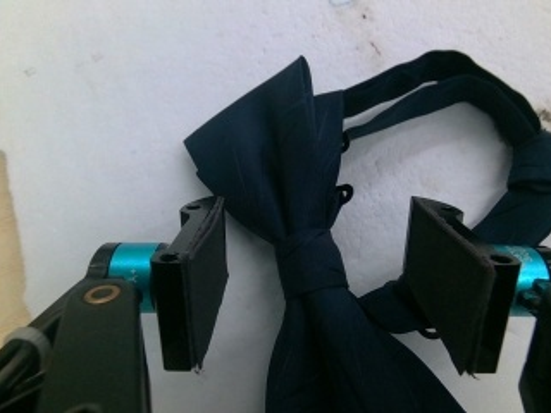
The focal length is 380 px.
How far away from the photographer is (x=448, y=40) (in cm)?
14.4

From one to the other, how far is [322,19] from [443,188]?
0.08 metres

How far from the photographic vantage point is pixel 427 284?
8.5cm

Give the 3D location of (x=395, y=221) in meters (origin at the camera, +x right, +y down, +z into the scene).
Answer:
(0.040, 0.005, 0.124)

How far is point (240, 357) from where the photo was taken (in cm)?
11.5

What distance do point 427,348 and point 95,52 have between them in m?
0.16

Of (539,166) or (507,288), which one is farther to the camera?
(539,166)

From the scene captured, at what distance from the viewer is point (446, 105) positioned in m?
0.13

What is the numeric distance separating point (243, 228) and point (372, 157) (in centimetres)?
5.1

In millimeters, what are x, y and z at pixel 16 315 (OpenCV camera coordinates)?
(-86, 36, 124)

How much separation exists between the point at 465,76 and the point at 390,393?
10.3 centimetres

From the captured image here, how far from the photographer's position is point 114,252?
3.08 inches

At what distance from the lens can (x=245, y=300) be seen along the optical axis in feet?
0.39

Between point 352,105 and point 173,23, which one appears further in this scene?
point 173,23

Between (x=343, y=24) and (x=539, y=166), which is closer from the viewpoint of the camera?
(x=539, y=166)

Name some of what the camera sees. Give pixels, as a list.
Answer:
- dark navy bow tie (295,198)

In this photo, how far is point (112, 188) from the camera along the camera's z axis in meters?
0.13

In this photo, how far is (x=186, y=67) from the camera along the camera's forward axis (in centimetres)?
14.5
